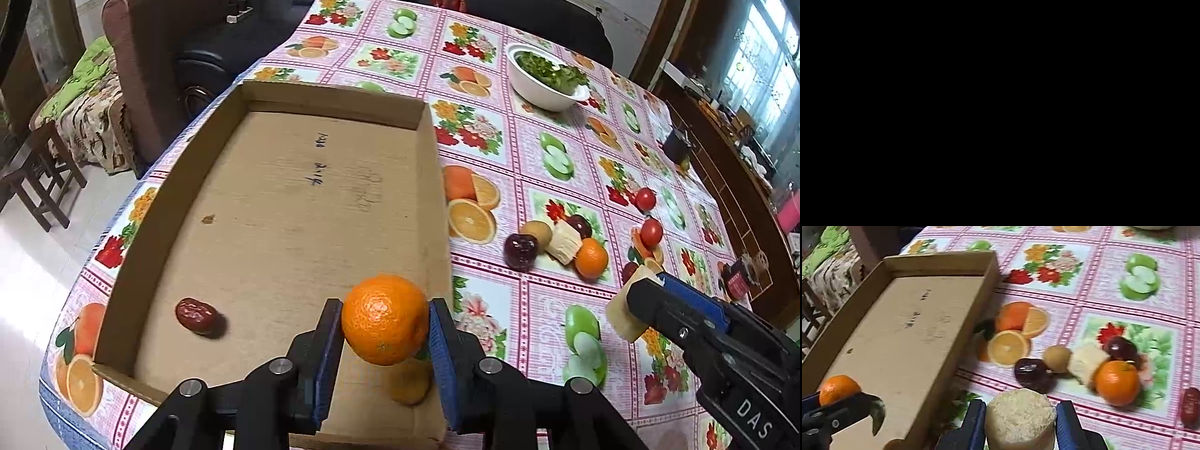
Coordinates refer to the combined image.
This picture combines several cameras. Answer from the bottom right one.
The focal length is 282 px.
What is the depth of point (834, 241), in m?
1.85
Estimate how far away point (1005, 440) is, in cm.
10.7
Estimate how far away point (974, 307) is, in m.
0.29
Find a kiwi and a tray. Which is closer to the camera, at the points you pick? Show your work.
Kiwi: at (1056, 358), depth ≈ 23.7 cm
Tray: at (906, 341), depth ≈ 31.4 cm
Compare the depths: 23.7 < 31.4
Closer to the camera: kiwi
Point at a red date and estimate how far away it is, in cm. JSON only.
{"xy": [1192, 406], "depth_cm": 17.9}
